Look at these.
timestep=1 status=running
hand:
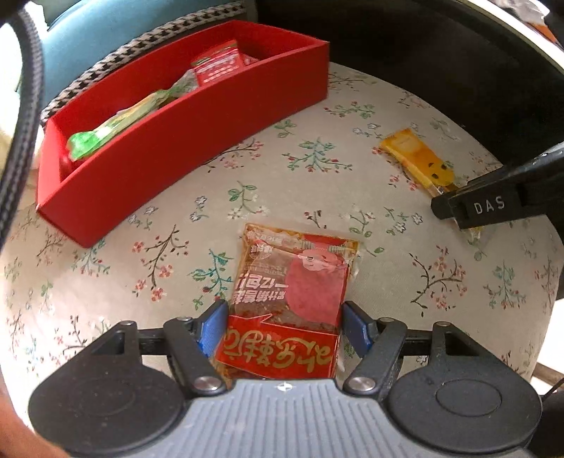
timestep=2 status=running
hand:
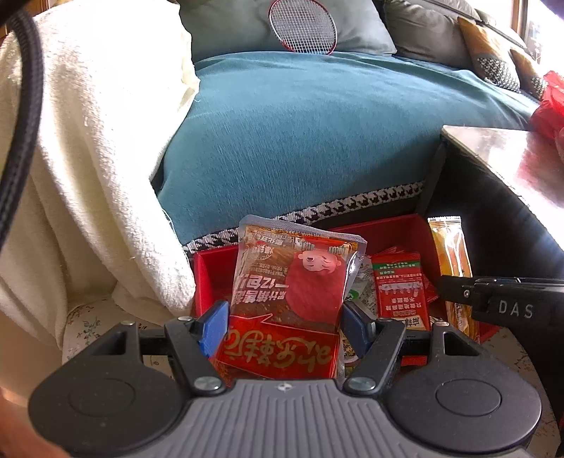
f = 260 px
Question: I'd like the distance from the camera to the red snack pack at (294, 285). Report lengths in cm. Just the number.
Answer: 14.3

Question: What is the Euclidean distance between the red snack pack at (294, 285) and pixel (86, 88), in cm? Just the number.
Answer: 19.8

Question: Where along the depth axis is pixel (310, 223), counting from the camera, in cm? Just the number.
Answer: 28.6

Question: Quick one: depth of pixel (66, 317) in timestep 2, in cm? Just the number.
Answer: 25.6

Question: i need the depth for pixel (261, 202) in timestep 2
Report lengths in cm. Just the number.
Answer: 25.2

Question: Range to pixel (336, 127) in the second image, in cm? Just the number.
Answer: 25.5

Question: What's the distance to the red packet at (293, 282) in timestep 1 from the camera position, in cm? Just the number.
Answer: 14.8

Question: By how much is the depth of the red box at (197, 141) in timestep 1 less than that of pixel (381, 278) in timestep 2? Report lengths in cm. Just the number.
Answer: 8.8

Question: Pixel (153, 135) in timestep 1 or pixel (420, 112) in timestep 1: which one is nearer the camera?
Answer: pixel (153, 135) in timestep 1

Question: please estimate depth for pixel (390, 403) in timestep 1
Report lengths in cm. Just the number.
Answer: 5.1

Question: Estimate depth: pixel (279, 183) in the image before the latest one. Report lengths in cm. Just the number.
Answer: 19.9

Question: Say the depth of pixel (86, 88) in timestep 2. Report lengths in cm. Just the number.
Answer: 12.0

